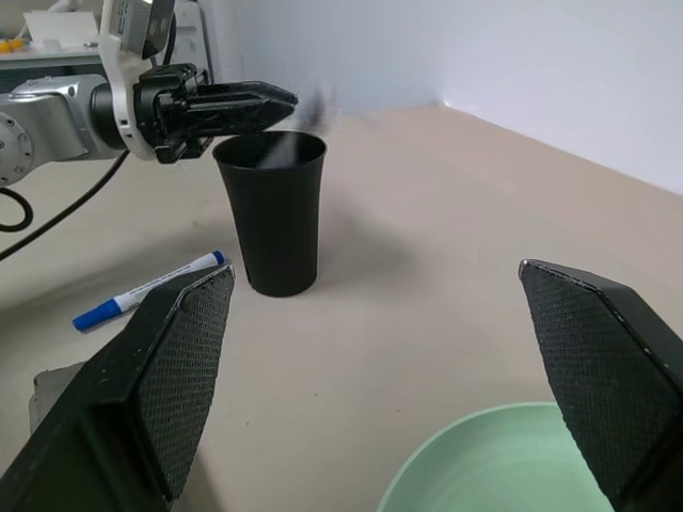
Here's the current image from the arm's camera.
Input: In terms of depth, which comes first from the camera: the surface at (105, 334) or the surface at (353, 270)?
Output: Of the surface at (105, 334) and the surface at (353, 270), nearest the camera position is the surface at (105, 334).
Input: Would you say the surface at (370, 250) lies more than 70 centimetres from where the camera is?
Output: No.
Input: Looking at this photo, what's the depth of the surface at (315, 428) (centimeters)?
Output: From the look of it, the surface at (315, 428) is 23.0 centimetres from the camera.
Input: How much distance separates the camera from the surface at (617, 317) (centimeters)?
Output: In camera coordinates, the surface at (617, 317) has a depth of 6.9 centimetres.
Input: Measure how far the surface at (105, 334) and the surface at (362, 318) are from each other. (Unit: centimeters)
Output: The distance from the surface at (105, 334) to the surface at (362, 318) is 18.6 centimetres.
